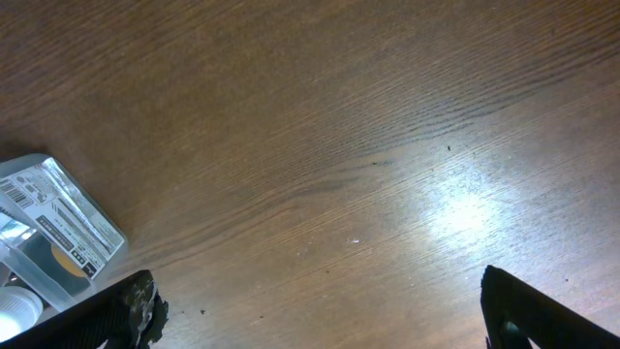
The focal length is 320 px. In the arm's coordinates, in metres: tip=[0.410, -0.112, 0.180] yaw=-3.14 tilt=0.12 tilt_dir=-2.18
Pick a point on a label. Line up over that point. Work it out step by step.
Label: pixel (40, 188)
Spot straight below the gripper: (293, 142)
Error right in the image ≈ -0.187 m
Error up in the image ≈ -0.023 m
Image right, in the arm's axes = (cos(yaw), sin(yaw)) = (cos(-3.14), sin(-3.14)) = (-1.000, -0.002)
Image up, in the arm's axes = (-sin(yaw), cos(yaw)) = (0.002, -1.000)
Move = error right · image right + error up · image up = -0.187 · (-1.000, -0.002) + (-0.023) · (0.002, -1.000) = (0.187, 0.023) m
New position = tip + move = (0.410, -0.112) + (0.187, 0.023) = (0.597, -0.089) m
Length of the move = √(0.187² + 0.023²) = 0.188 m
Lined up to begin with (within 0.02 m)? 0.188 ≥ 0.02, so no
